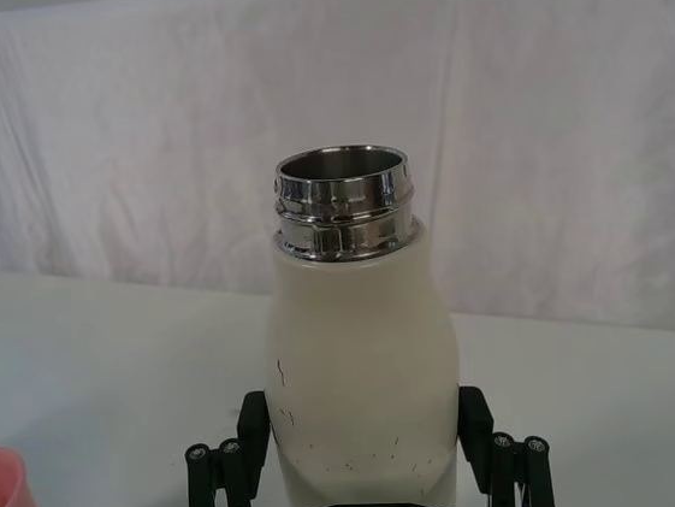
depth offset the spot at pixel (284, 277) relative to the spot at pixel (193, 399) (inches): -10
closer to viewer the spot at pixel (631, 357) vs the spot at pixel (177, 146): spot at pixel (631, 357)
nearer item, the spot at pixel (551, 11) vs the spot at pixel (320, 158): spot at pixel (320, 158)
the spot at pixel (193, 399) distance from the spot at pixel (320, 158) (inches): 12
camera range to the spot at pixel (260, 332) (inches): 18
